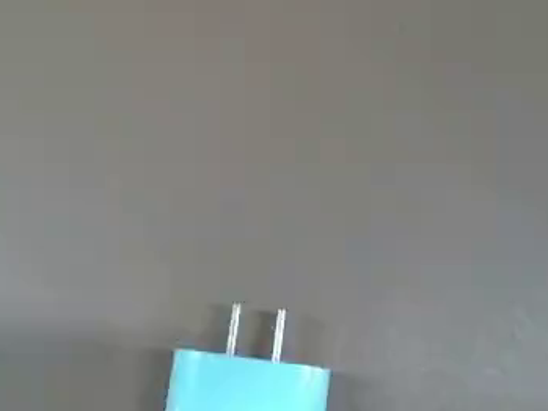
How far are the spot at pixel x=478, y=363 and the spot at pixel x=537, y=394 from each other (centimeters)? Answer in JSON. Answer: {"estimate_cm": 1.9}
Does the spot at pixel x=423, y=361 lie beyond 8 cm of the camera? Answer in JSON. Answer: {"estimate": true}
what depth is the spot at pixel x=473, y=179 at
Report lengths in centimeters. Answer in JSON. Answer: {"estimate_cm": 19.5}
